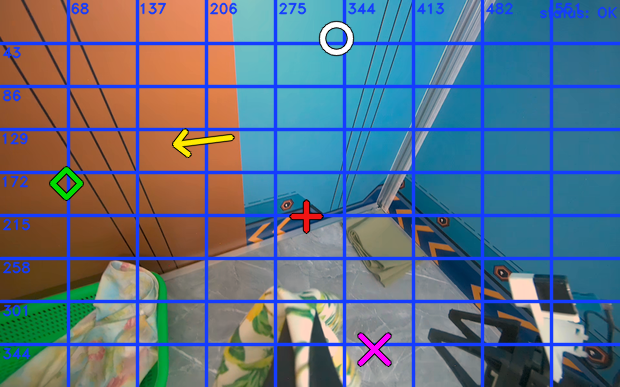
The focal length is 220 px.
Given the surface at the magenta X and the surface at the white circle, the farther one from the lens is the surface at the magenta X.
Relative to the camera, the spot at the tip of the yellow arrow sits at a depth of 16.5in.
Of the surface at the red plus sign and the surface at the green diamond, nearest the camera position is the surface at the green diamond.
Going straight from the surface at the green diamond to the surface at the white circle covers 22.0in.
